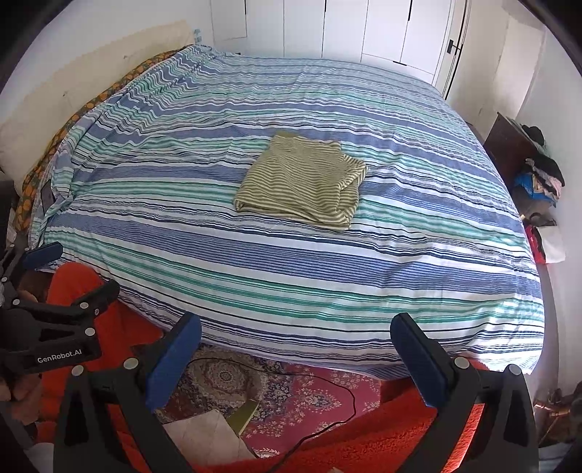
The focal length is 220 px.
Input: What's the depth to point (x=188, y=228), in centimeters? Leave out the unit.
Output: 38.9
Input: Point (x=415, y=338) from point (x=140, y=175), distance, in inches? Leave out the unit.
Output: 26.6
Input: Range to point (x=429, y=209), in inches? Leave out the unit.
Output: 16.6
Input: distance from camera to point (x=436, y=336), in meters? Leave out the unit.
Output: 0.272
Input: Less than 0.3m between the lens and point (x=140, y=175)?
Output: no
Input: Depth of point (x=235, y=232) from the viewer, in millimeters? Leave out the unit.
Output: 382
